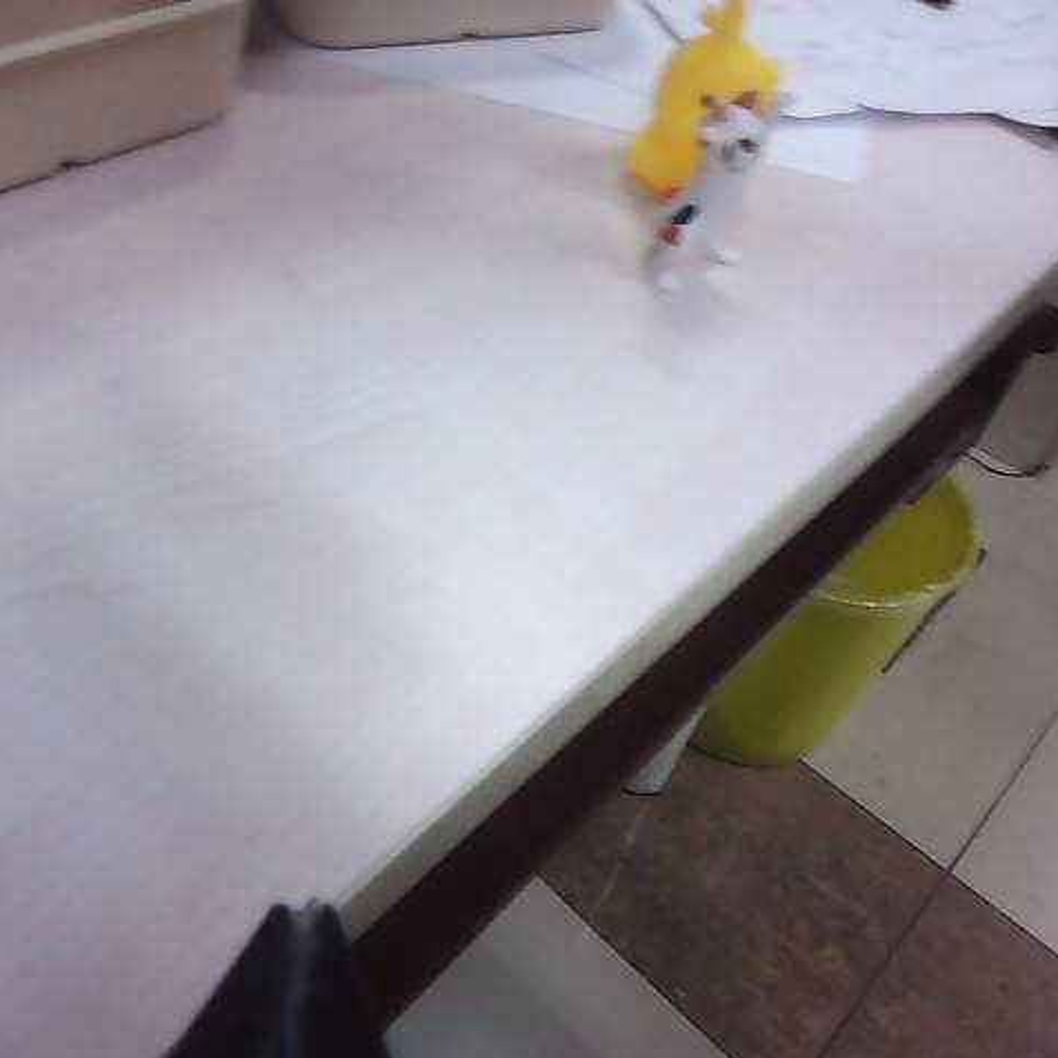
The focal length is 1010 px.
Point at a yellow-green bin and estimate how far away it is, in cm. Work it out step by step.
Location: (794, 687)
Endpoints: (726, 756), (971, 511)
Apparent size = √((971 − 726)² + (756 − 511)²) = 346 px
Real size ≈ 32.4 cm
Distance = focal length × real size / apparent size = 1010 × 32.4 / 346 = 94.6 cm
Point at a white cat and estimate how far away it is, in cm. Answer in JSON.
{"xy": [734, 134], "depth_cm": 28.2}
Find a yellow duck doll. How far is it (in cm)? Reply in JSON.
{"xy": [714, 65], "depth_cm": 31.6}
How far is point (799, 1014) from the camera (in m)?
0.87
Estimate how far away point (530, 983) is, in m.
0.87
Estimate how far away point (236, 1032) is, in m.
0.08
